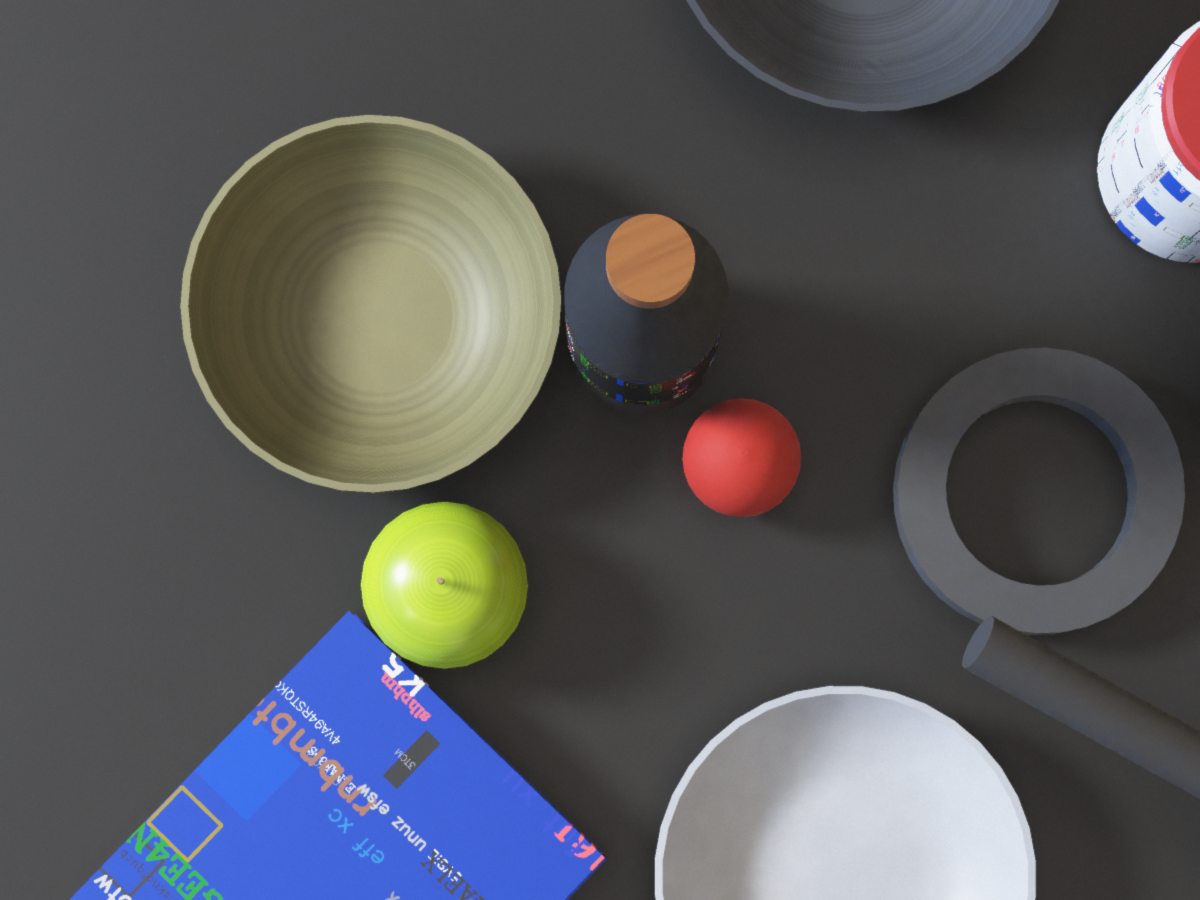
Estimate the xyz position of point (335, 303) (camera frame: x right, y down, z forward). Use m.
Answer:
(-0.107, -0.059, 1.344)

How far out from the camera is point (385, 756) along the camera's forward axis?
4.254 ft

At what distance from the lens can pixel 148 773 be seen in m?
1.331

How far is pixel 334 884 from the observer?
129.2 centimetres

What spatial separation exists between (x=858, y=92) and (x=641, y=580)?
0.214 meters

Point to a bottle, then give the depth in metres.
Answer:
(644, 312), 1.144 metres

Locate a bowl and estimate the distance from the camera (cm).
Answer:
(370, 303), 134.4 cm

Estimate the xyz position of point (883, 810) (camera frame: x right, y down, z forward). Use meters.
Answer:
(0.113, 0.144, 1.325)

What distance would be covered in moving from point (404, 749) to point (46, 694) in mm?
152

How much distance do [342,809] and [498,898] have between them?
7.0 cm

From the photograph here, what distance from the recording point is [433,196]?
1.336m

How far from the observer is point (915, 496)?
1317mm

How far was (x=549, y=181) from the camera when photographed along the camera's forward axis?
53.23 inches

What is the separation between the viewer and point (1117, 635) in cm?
133.6

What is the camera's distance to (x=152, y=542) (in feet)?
4.393

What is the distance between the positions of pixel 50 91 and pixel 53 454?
0.488ft
